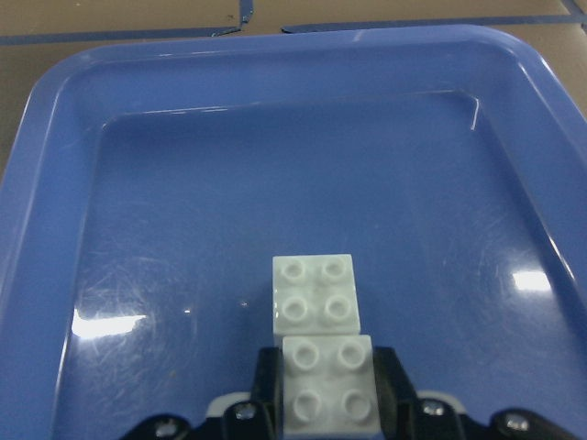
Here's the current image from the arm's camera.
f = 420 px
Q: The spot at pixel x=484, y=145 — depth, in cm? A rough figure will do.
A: About 23cm from the camera.
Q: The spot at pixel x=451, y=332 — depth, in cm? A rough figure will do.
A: About 17cm from the camera.
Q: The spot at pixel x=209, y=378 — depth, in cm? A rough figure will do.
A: About 16cm from the camera.
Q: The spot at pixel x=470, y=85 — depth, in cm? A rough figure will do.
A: About 25cm from the camera.
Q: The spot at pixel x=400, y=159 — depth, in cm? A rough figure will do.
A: About 23cm from the camera.
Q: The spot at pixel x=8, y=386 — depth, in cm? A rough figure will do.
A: About 15cm from the camera.
